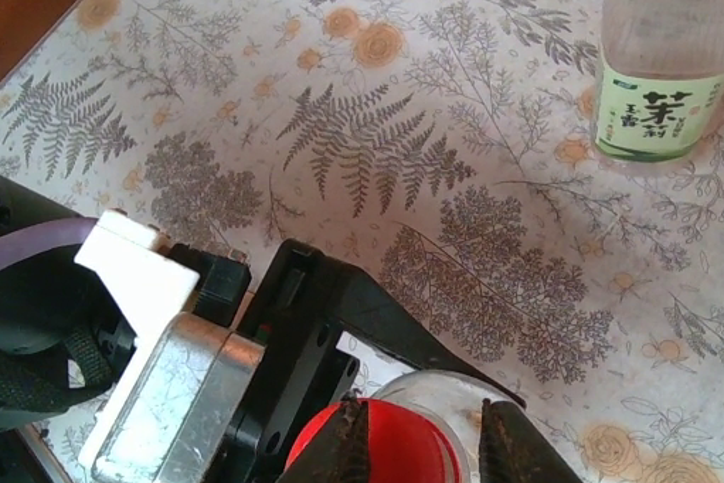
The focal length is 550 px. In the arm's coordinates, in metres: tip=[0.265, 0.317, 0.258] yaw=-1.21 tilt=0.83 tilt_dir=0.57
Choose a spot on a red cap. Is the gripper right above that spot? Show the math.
Red cap: pixel (407, 482)
Where the gripper would land: (437, 431)
Error right in the image ≈ -0.005 m
Error up in the image ≈ -0.009 m
Image right, in the arm's axes = (cos(yaw), sin(yaw)) = (cos(-1.21), sin(-1.21)) = (0.353, -0.936)
Image up, in the arm's axes = (-sin(yaw), cos(yaw)) = (0.936, 0.353)
Move = error right · image right + error up · image up = -0.005 · (0.353, -0.936) + (-0.009) · (0.936, 0.353) = (-0.010, 0.002) m
New position = tip + move = (0.265, 0.317) + (-0.010, 0.002) = (0.255, 0.319) m
Distance to move = √((-0.010)² + 0.002²) = 0.010 m
Lined up (within 0.02 m)? 0.010 < 0.02, so yes
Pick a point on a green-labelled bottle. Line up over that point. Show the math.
Green-labelled bottle: pixel (669, 36)
Where the gripper would land: (437, 431)
Error right in the image ≈ 0.081 m
Error up in the image ≈ 0.151 m
Image right, in the arm's axes = (cos(yaw), sin(yaw)) = (cos(-1.21), sin(-1.21)) = (0.353, -0.936)
Image up, in the arm's axes = (-sin(yaw), cos(yaw)) = (0.936, 0.353)
Move = error right · image right + error up · image up = 0.081 · (0.353, -0.936) + 0.151 · (0.936, 0.353) = (0.170, -0.023) m
New position = tip + move = (0.265, 0.317) + (0.170, -0.023) = (0.435, 0.294) m
Distance to move = √(0.170² + (-0.023)²) = 0.172 m
Lined up already (within 0.02 m)? 0.172 ≥ 0.02, so no
